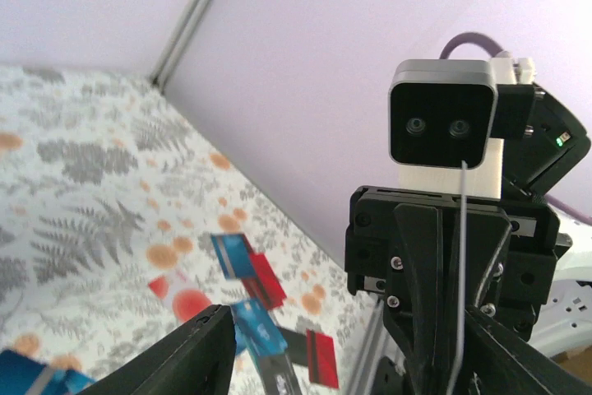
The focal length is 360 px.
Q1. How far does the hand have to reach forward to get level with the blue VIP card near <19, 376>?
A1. 133 millimeters

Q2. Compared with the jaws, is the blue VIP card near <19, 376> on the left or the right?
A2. left

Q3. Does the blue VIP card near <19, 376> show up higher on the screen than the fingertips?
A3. no

